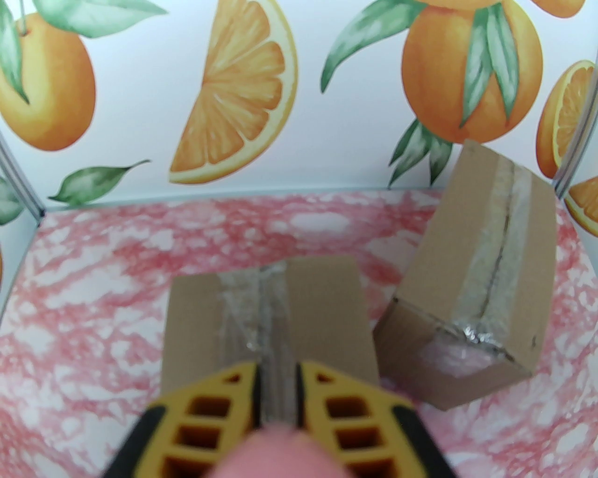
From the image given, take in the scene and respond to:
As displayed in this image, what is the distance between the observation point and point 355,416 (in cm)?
7.1

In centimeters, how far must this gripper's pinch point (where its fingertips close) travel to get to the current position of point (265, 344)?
8.9

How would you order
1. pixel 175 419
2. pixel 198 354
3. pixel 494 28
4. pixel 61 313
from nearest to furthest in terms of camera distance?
pixel 175 419 < pixel 198 354 < pixel 494 28 < pixel 61 313

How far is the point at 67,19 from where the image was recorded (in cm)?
27.7

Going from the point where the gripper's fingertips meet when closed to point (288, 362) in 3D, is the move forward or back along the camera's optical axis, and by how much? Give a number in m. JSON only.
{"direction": "forward", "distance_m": 0.076}

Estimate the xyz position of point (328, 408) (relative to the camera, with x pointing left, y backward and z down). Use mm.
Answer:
(-12, -69, 48)

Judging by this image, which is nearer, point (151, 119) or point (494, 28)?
point (494, 28)

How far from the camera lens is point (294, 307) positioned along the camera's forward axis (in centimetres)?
19.1

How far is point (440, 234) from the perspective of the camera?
0.707 feet

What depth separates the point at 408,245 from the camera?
1.351ft

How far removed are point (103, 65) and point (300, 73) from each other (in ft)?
0.939

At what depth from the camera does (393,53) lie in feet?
1.112

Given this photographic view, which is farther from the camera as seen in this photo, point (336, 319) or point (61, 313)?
point (61, 313)

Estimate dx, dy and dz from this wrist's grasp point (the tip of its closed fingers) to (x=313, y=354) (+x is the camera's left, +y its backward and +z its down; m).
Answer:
(-0.017, -0.079, 0.026)

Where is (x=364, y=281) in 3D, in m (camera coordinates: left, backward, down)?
(-0.108, -0.384, 0.073)

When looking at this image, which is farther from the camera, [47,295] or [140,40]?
[47,295]

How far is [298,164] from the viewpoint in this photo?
0.489 m

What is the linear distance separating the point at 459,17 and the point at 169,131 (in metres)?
0.458

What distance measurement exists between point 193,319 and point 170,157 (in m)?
0.357

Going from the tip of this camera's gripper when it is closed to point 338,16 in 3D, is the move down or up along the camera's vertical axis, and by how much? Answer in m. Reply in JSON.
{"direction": "up", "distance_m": 0.303}

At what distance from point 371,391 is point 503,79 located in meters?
0.491

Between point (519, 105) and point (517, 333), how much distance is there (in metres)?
0.413

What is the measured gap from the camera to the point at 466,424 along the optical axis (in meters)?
0.239

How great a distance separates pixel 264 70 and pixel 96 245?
1.277 feet

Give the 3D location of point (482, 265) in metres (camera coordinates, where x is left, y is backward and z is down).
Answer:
(-0.150, -0.191, 0.030)

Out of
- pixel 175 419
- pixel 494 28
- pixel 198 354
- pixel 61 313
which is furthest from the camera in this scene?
pixel 61 313

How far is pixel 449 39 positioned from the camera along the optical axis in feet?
1.010
